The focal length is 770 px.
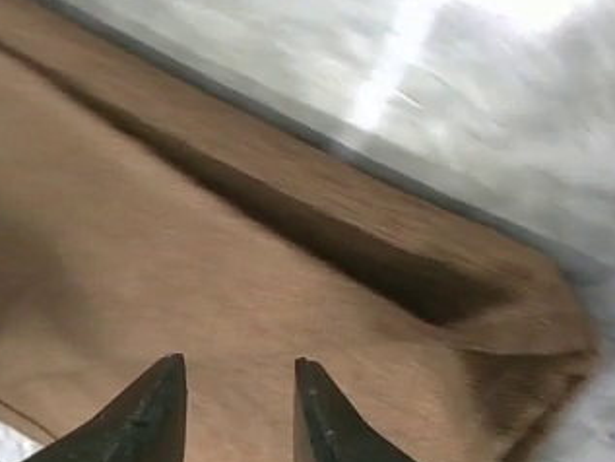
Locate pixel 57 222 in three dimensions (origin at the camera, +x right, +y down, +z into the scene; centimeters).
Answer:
(-7.8, -0.3, 23.5)

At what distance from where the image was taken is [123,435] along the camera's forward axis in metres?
0.099

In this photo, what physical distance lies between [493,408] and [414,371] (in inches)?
0.80

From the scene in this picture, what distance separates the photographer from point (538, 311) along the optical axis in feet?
0.447

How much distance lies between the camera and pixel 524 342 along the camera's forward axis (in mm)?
142

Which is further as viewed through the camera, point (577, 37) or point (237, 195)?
point (237, 195)

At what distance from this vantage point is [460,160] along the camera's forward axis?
0.464 feet

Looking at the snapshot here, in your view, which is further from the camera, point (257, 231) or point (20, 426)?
point (20, 426)

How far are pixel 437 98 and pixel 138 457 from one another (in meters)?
0.080

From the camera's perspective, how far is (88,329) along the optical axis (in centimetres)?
25.8

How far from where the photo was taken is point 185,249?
7.84 inches

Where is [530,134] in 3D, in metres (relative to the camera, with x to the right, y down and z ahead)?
(0.037, -0.016, 0.131)

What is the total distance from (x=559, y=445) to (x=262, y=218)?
81 millimetres

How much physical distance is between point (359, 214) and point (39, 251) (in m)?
0.143

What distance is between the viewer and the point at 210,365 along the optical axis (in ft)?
0.745

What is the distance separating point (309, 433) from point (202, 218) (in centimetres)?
8.8

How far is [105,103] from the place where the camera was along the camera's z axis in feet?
0.581

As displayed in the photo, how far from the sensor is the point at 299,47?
0.150m

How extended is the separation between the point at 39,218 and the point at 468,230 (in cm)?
15.1

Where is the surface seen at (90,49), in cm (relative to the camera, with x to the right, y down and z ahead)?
(-5.0, -4.1, 17.4)

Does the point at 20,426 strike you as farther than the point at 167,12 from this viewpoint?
Yes

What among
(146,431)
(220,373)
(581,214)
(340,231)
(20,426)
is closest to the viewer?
(146,431)

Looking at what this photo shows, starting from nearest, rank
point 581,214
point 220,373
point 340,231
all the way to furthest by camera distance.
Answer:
point 581,214, point 340,231, point 220,373
